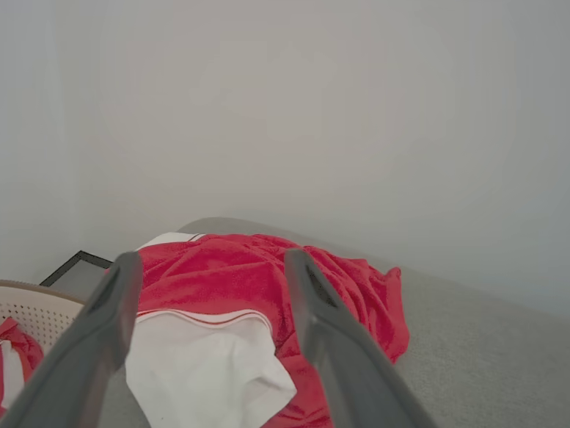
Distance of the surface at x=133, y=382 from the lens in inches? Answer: 10.8
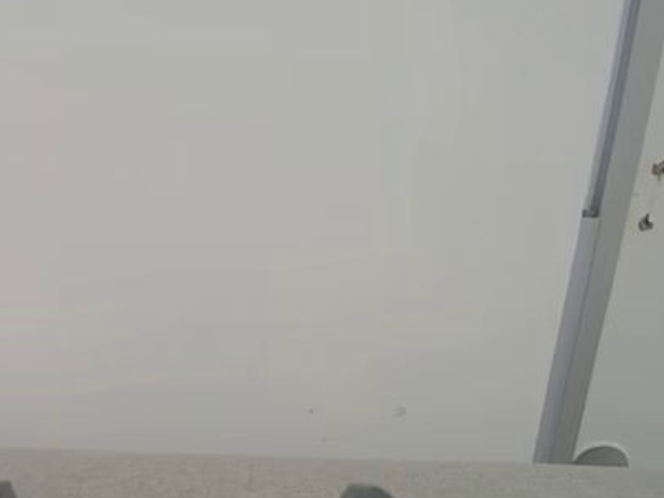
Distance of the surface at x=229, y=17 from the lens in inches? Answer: 20.3
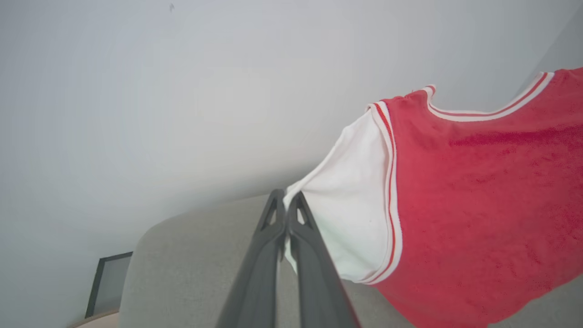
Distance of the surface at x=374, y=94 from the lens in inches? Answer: 17.5
